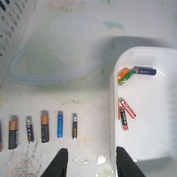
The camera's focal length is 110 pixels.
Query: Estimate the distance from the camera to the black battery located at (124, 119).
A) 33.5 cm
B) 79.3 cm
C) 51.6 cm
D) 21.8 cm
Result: D
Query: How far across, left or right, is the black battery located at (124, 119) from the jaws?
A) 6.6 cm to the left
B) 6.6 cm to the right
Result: B
